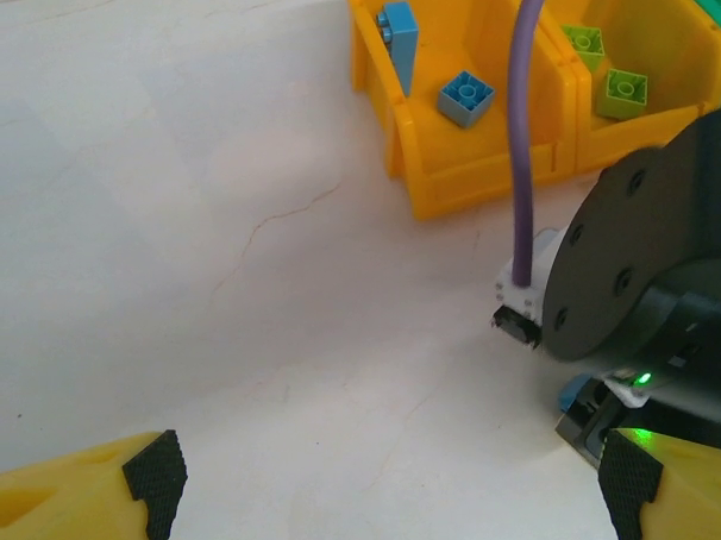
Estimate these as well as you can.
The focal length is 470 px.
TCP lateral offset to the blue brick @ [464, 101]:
right: 2.4in
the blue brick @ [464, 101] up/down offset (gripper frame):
up: 1.6in
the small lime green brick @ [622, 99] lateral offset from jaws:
right: 7.4in
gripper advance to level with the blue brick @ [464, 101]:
12.5in
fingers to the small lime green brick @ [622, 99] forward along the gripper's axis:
12.8in
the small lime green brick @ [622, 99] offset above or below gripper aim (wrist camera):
up: 1.7in
